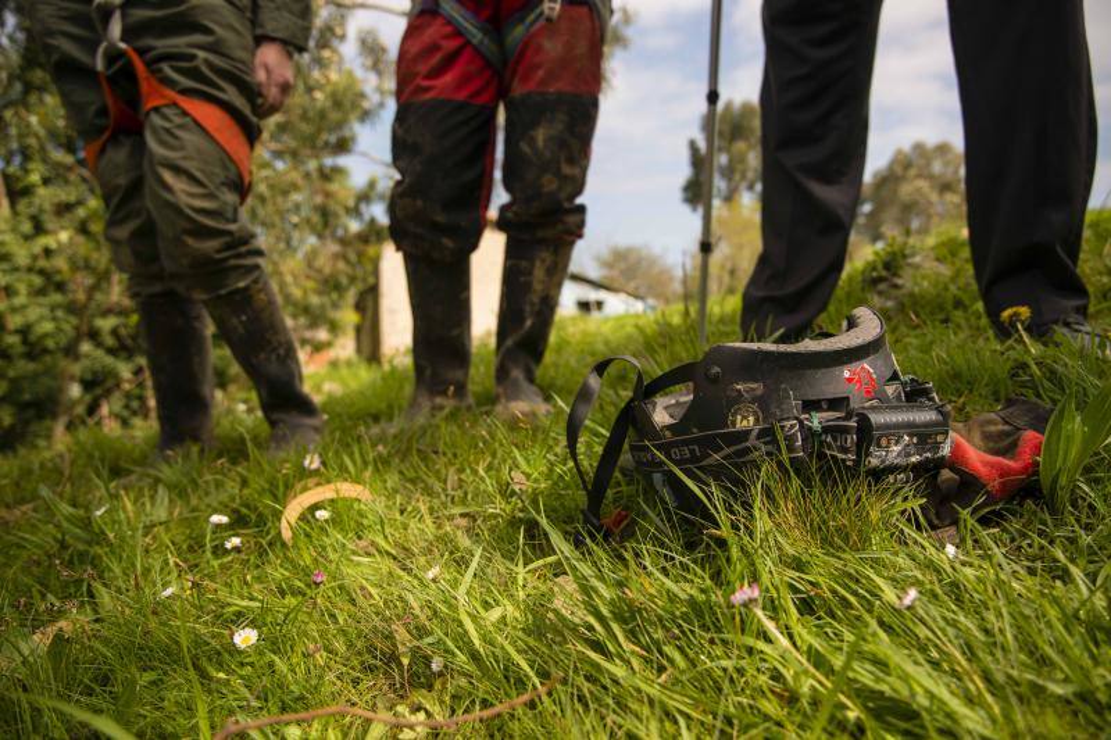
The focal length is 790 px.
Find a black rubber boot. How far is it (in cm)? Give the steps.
Pixel: (527, 324)
Edge pixels: (513, 418), (538, 245)
Apparent size = sqrt((538 - 513)^2 + (418 - 245)^2) = 175 px
True size: about 28.5 cm
Distance = focal length * true size / apparent size = 790 * 28.5 / 175 = 128.7 cm
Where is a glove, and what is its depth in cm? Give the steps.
Pixel: (989, 461)
Edge pixels: (928, 521), (1045, 404)
Apparent size = sqrt((1045 - 928)^2 + (521 - 404)^2) = 165 px
True size: about 15.0 cm
Distance = focal length * true size / apparent size = 790 * 15.0 / 165 = 71.8 cm
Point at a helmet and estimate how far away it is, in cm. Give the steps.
Pixel: (767, 415)
Edge pixels: (567, 438), (936, 396)
Apparent size = sqrt((936 - 567)^2 + (438 - 396)^2) = 371 px
True size: about 34.5 cm
Distance = focal length * true size / apparent size = 790 * 34.5 / 371 = 73.5 cm
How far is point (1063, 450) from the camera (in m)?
0.683
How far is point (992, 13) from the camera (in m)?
0.956
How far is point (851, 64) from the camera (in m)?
1.090
